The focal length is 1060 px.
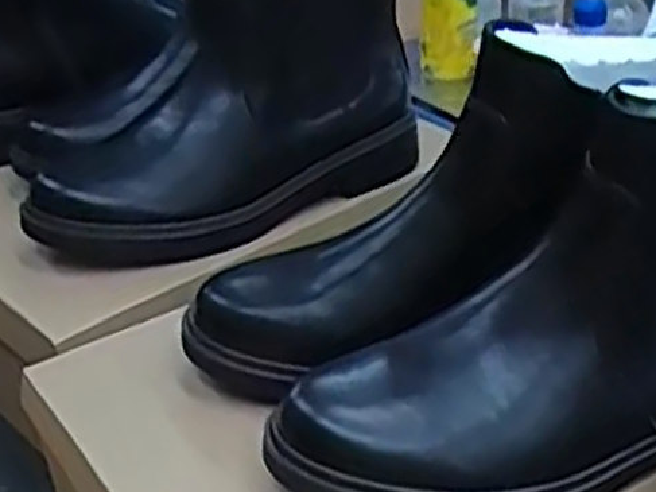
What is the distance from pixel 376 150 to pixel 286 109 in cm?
7.1

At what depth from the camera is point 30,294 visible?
672 mm

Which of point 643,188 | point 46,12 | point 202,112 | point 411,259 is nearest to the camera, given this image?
point 643,188

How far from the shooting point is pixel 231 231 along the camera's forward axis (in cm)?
65.8

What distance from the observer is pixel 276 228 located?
0.676m

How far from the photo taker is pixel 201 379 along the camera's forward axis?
531 mm

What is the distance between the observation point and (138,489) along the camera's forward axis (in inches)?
19.22

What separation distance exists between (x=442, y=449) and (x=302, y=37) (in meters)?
0.310

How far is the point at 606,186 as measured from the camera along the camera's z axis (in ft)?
1.408

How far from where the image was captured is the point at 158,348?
560 millimetres

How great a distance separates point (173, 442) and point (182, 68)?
284 millimetres

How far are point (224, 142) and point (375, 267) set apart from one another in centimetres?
18.9

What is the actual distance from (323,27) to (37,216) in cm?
20.6

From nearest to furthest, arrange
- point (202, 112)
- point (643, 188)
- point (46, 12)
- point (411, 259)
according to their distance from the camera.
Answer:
point (643, 188) < point (411, 259) < point (202, 112) < point (46, 12)

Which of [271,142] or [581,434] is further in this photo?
[271,142]

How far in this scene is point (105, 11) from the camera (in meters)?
0.741

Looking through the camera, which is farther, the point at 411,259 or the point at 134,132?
the point at 134,132

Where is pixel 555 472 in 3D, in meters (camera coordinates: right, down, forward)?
(0.096, 0.095, 0.435)

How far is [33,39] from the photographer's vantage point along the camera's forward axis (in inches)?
29.85

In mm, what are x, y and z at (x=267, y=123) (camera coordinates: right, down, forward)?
(-37, -76, 665)

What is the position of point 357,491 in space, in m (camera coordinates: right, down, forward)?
(0.012, 0.103, 0.438)

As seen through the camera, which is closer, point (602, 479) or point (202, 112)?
point (602, 479)

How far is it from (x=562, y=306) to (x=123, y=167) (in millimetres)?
302
